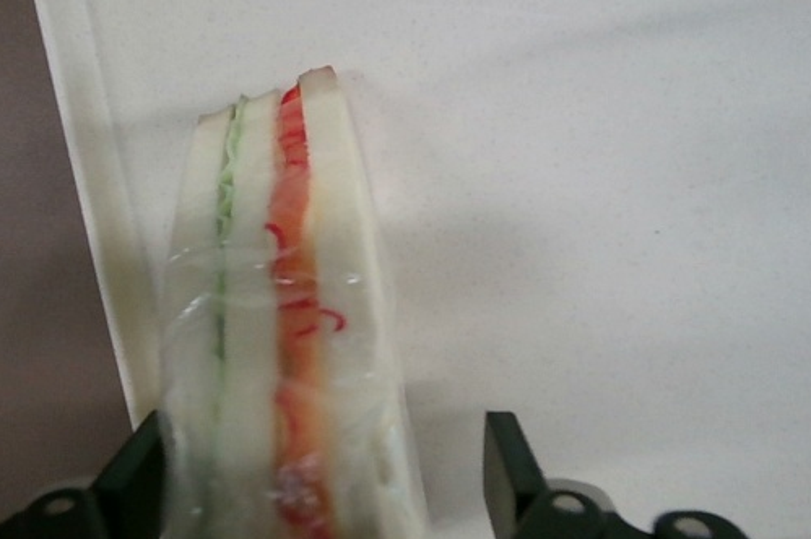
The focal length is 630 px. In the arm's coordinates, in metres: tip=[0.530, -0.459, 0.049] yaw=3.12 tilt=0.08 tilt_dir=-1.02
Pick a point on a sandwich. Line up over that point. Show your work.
Sandwich: pixel (286, 351)
Where the gripper would land: (338, 431)
Error right in the picture ~ -0.008 m
Error up in the picture ~ 0.030 m
Picture right, in the arm's axes = (cos(yaw), sin(yaw)) = (cos(3.12), sin(3.12)) = (-1.000, 0.022)
Picture up, in the arm's axes = (-sin(yaw), cos(yaw)) = (-0.022, -1.000)
Move = error right * picture right + error up * picture up = -0.008 * (-1.000, 0.022) + 0.030 * (-0.022, -1.000) = (0.007, -0.030) m
Goal = tip + move = (0.530, -0.459) + (0.007, -0.030) = (0.537, -0.489) m
Length of the move = sqrt(0.007**2 + (-0.030)**2) = 0.031 m
Lined up before the move (within 0.02 m)? 0.031 >= 0.02, so no
